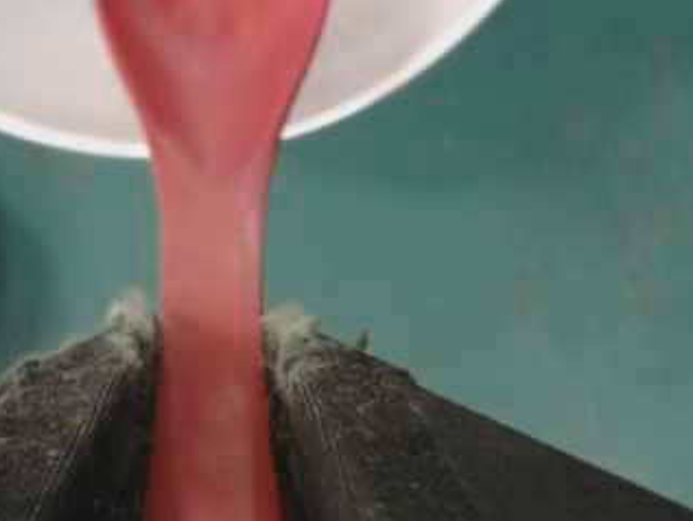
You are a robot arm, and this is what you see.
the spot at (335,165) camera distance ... 31.4 centimetres
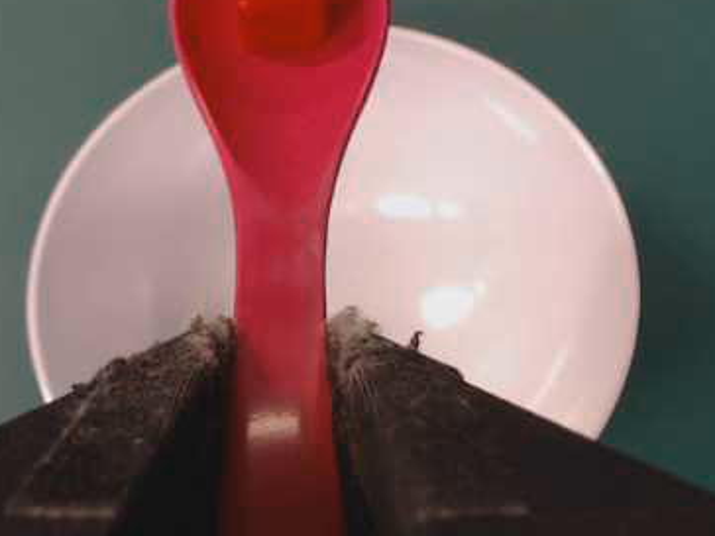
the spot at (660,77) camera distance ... 42.4 centimetres
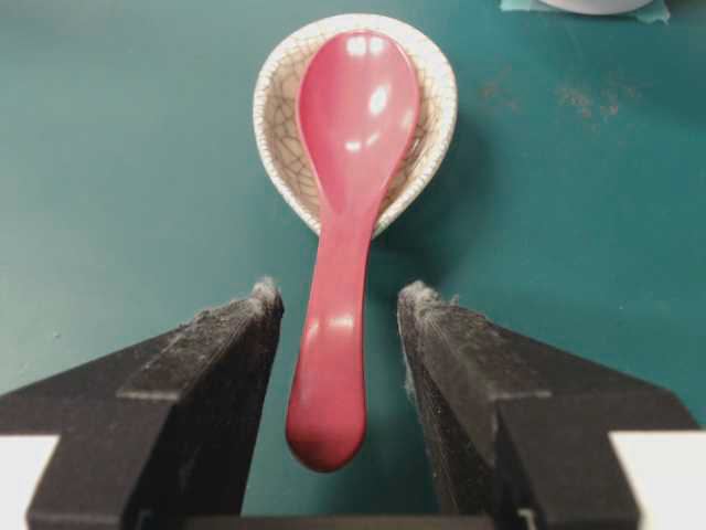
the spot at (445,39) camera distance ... 28.2 centimetres
